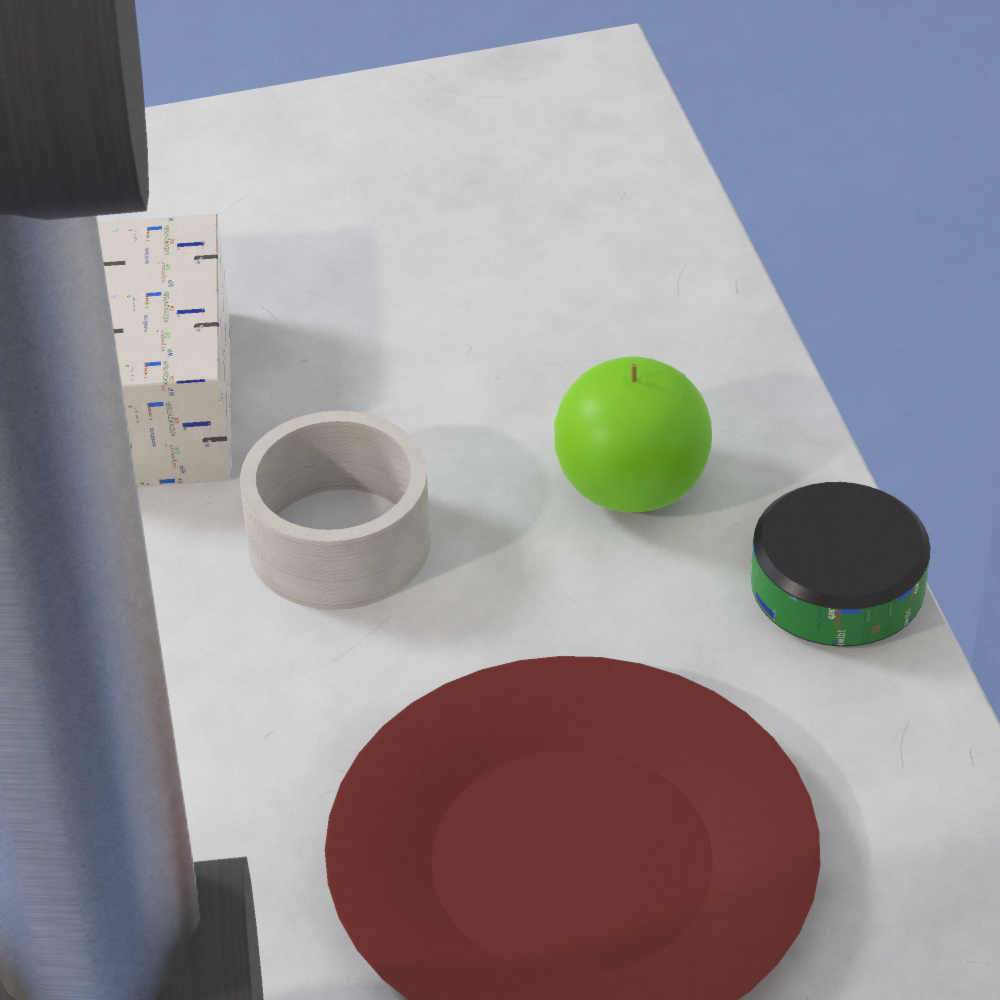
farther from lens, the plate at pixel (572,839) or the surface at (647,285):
the surface at (647,285)
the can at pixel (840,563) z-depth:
130cm
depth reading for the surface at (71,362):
82cm
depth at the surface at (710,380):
144cm
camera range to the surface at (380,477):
137cm
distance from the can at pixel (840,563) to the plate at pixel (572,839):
19cm
